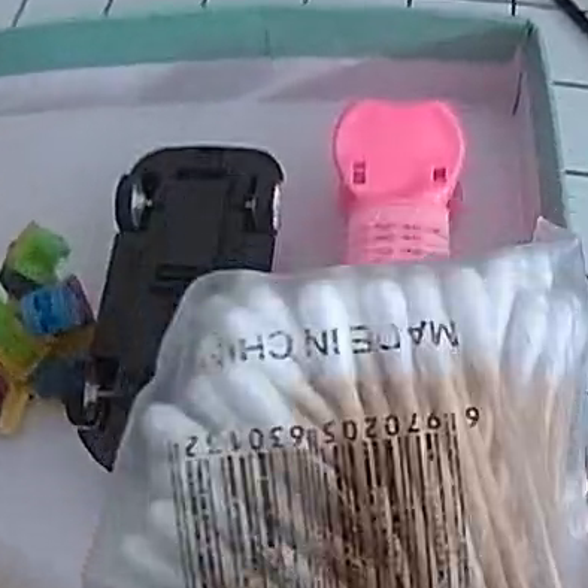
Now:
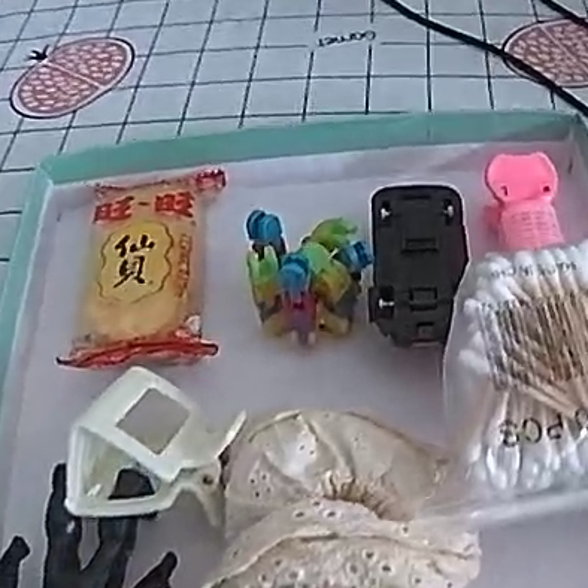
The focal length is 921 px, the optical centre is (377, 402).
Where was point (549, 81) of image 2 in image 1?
out of view
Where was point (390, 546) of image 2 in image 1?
out of view
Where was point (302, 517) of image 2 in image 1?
out of view
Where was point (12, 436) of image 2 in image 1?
out of view
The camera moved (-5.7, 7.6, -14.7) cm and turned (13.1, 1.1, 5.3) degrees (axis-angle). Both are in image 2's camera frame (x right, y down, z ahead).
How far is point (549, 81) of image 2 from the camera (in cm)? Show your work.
Same point in image 1: out of view, so can't triangulate
Depth by eye: about 41.9 cm
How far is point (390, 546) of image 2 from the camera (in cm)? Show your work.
Same point in image 1: out of view, so can't triangulate
Depth by eye: about 23.8 cm
